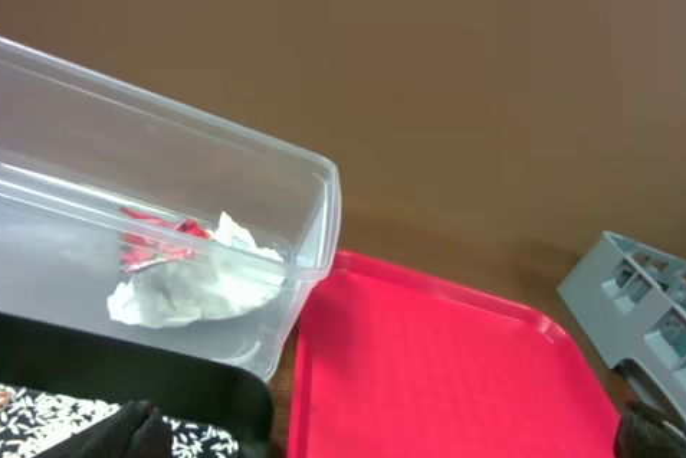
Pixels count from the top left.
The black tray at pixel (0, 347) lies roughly 0.243 meters from the fingertips.
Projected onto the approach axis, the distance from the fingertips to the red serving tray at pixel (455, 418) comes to 0.194 meters.
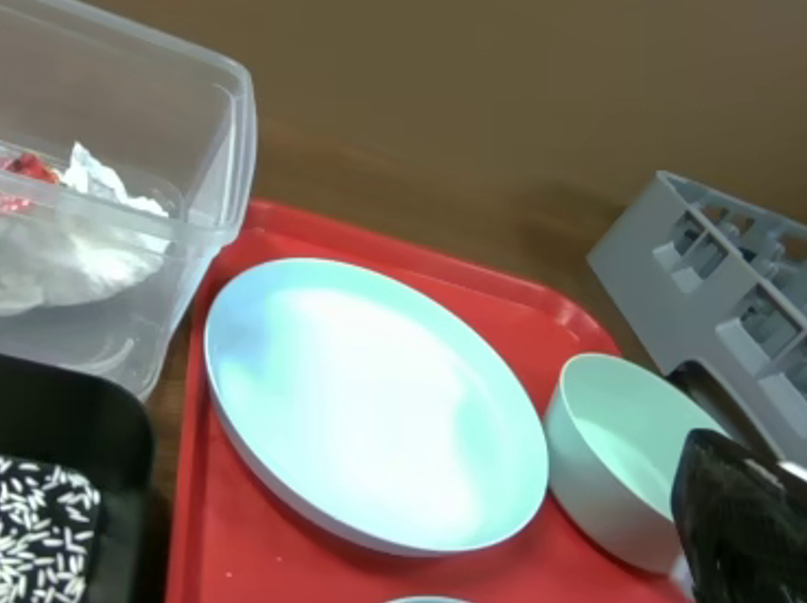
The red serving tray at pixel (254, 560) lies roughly 0.200 meters from the fingertips.
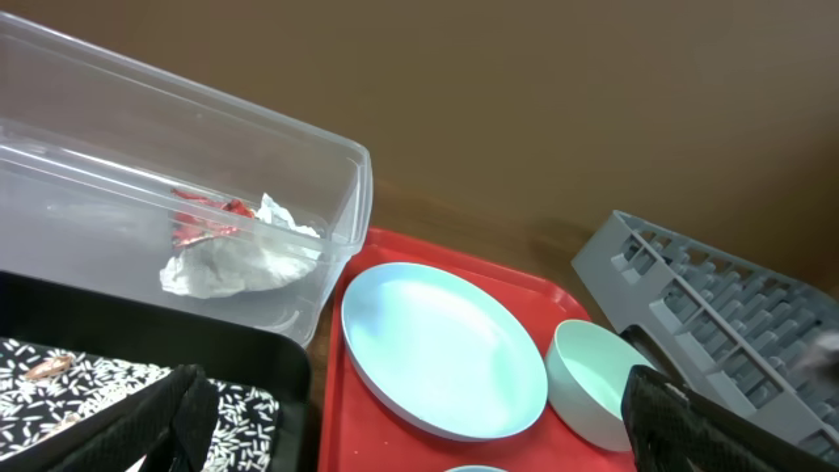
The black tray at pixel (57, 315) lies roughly 0.244 meters from the fingertips.
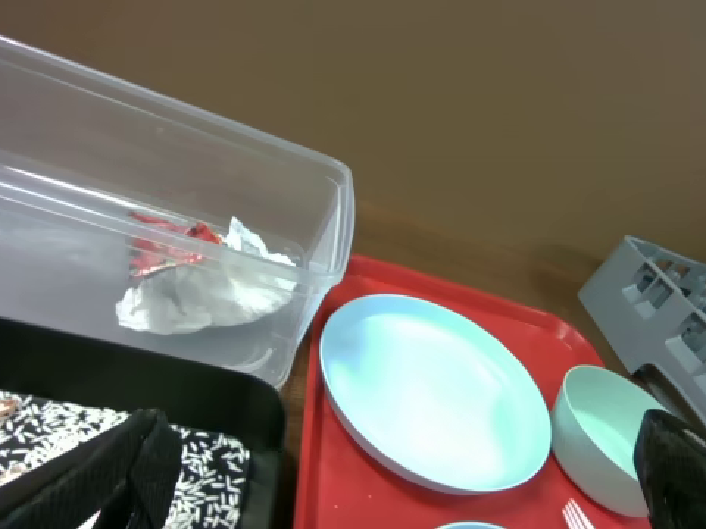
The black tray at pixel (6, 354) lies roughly 0.242 meters from the fingertips.
